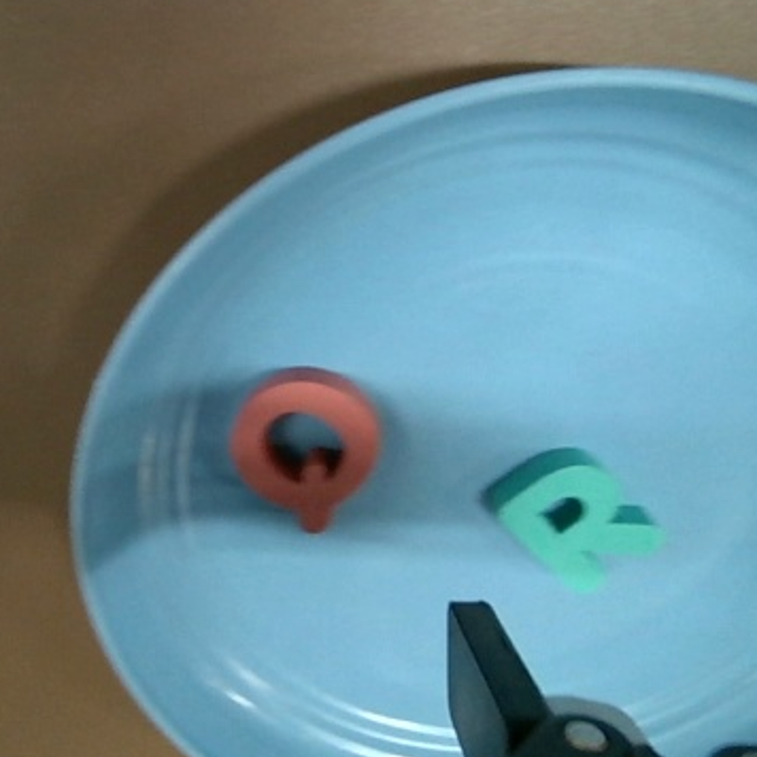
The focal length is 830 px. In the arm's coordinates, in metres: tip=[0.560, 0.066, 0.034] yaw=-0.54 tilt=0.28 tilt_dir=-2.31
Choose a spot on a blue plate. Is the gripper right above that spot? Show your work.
Blue plate: pixel (662, 271)
Where the gripper would land: (222, 521)
Error right in the image ≈ 0.091 m
Error up in the image ≈ 0.062 m
Image right, in the arm's axes = (cos(yaw), sin(yaw)) = (cos(-0.54), sin(-0.54)) = (0.858, -0.514)
Image up, in the arm's axes = (-sin(yaw), cos(yaw)) = (0.514, 0.858)
Move = error right × image right + error up × image up = 0.091 × (0.858, -0.514) + 0.062 × (0.514, 0.858) = (0.110, 0.006) m
Target = tip + move = (0.560, 0.066) + (0.110, 0.006) = (0.670, 0.072) m
Distance to move = √(0.110² + 0.006²) = 0.110 m
Lined up (within 0.02 m)? 0.110 ≥ 0.02, so no
